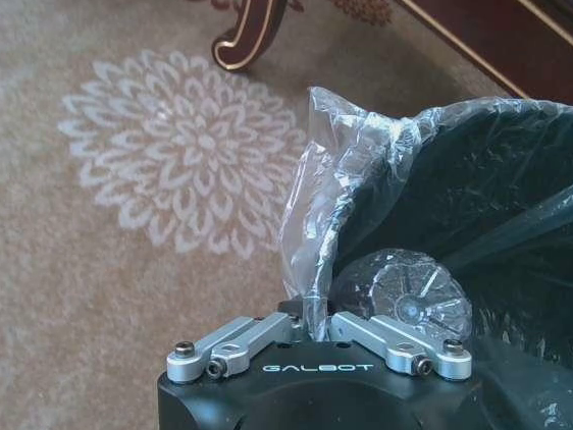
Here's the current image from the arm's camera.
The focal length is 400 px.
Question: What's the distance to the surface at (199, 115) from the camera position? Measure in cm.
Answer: 73.1

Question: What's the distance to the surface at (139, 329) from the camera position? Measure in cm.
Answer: 51.4

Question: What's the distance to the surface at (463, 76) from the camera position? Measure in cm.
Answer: 131.5

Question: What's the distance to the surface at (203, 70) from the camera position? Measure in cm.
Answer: 79.4

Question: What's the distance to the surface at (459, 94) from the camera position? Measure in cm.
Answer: 123.5

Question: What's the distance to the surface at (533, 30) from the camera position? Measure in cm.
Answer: 56.0

